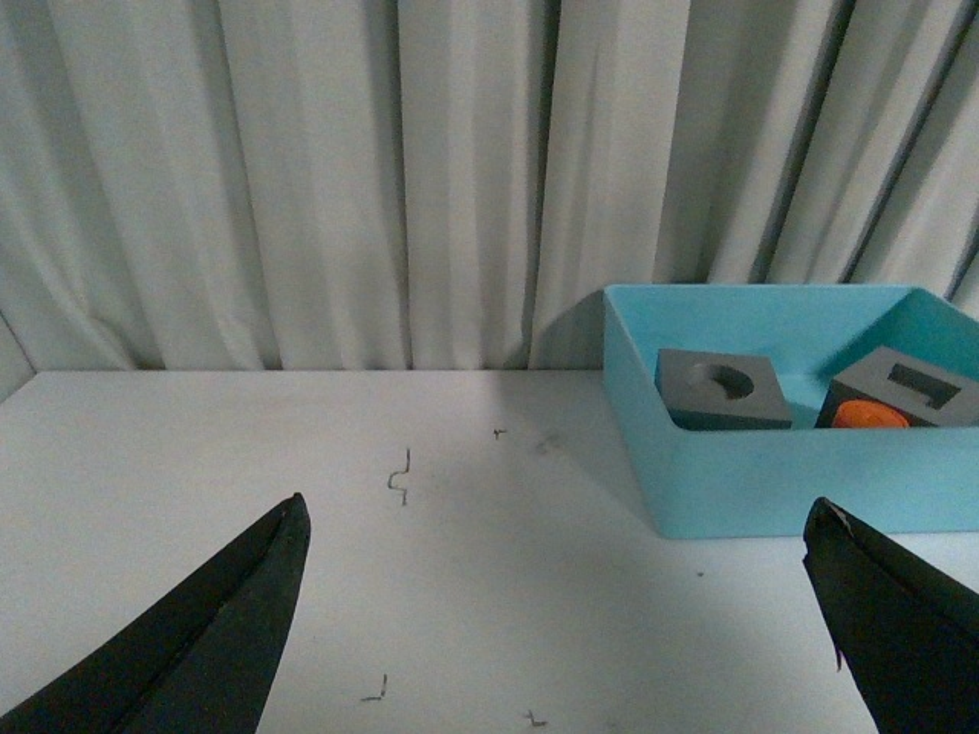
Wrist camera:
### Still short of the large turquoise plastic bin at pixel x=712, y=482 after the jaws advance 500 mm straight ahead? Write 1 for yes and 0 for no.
0

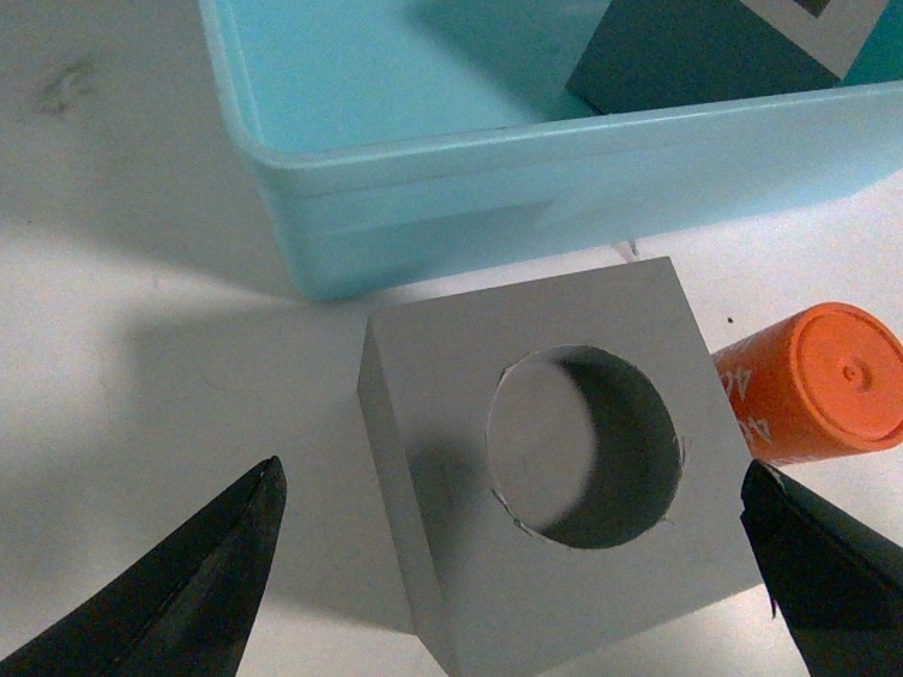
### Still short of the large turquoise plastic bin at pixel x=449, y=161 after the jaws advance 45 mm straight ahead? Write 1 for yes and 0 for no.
1

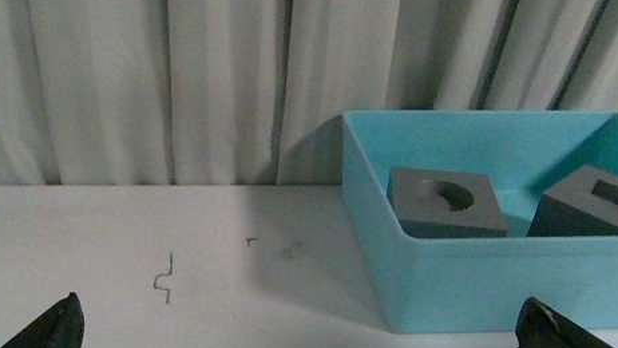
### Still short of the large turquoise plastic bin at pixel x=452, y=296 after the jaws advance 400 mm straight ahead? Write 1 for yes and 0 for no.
0

